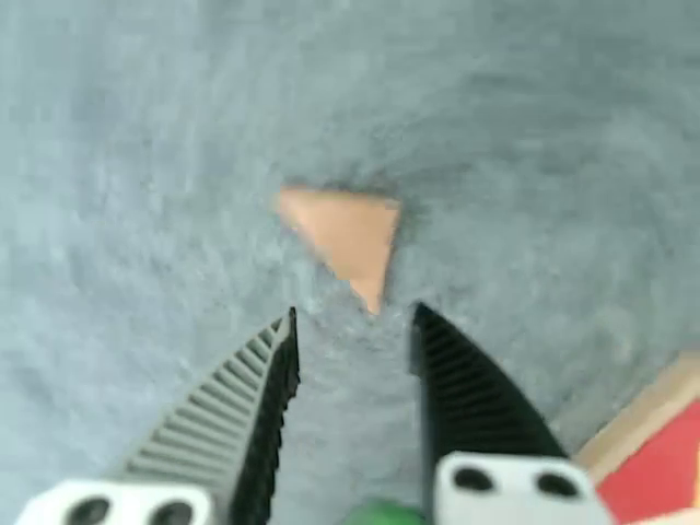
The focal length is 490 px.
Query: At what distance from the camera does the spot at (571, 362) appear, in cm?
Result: 17.0
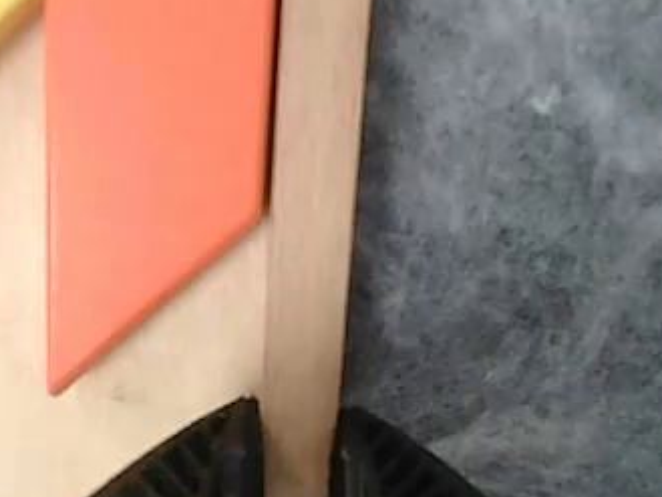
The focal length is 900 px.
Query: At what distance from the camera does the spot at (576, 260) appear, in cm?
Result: 12.0
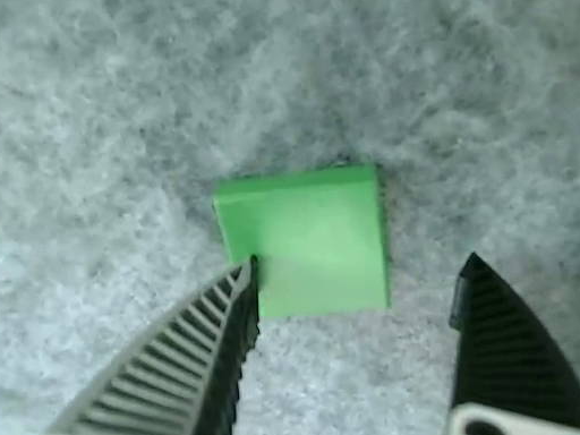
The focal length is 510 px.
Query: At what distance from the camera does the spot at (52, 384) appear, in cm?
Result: 14.5
